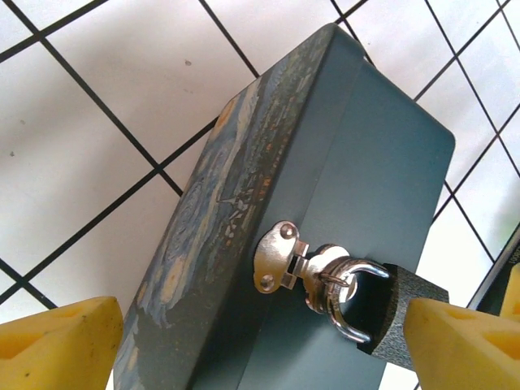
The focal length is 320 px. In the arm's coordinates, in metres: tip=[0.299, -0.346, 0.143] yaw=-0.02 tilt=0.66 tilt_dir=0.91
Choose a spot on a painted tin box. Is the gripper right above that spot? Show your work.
Painted tin box: pixel (382, 162)
Spot straight below the gripper: (260, 312)
Offset right in the image ≈ 0.050 m
Offset up in the image ≈ 0.048 m
Image right, in the arm's axes = (cos(yaw), sin(yaw)) = (cos(-0.02), sin(-0.02)) = (1.000, -0.020)
Image up, in the arm's axes = (-sin(yaw), cos(yaw)) = (0.020, 1.000)
Move = offset right · image right + offset up · image up = 0.050 · (1.000, -0.020) + 0.048 · (0.020, 1.000) = (0.051, 0.047) m
New position = tip + move = (0.299, -0.346) + (0.051, 0.047) = (0.350, -0.299) m
Distance to move = √(0.051² + 0.047²) = 0.069 m
Lined up (within 0.02 m)? 0.069 ≥ 0.02, so no
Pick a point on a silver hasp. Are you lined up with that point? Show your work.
Silver hasp: pixel (279, 256)
Spot straight below the gripper: (260, 312)
Offset right in the image ≈ 0.006 m
Offset up in the image ≈ 0.016 m
Image right, in the arm's axes = (cos(yaw), sin(yaw)) = (cos(-0.02), sin(-0.02)) = (1.000, -0.020)
Image up, in the arm's axes = (-sin(yaw), cos(yaw)) = (0.020, 1.000)
Move = offset right · image right + offset up · image up = 0.006 · (1.000, -0.020) + 0.016 · (0.020, 1.000) = (0.006, 0.016) m
New position = tip + move = (0.299, -0.346) + (0.006, 0.016) = (0.305, -0.330) m
Distance to move = √(0.006² + 0.016²) = 0.017 m
Lined up (within 0.02 m)? 0.017 < 0.02, so yes
